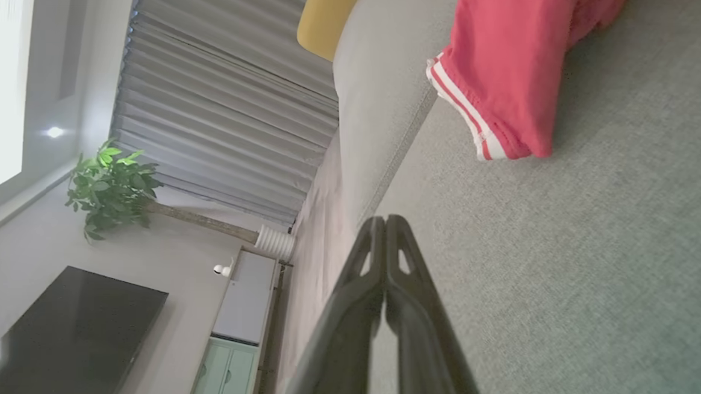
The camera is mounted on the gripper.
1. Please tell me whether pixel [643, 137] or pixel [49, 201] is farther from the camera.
Of pixel [643, 137] and pixel [49, 201], the one farther from the camera is pixel [49, 201].
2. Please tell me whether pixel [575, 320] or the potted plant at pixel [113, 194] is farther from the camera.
Of pixel [575, 320] and the potted plant at pixel [113, 194], the one farther from the camera is the potted plant at pixel [113, 194].
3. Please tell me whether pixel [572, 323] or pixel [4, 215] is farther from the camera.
Of pixel [572, 323] and pixel [4, 215], the one farther from the camera is pixel [4, 215].
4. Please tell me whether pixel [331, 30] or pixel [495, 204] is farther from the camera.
Of pixel [331, 30] and pixel [495, 204], the one farther from the camera is pixel [331, 30].
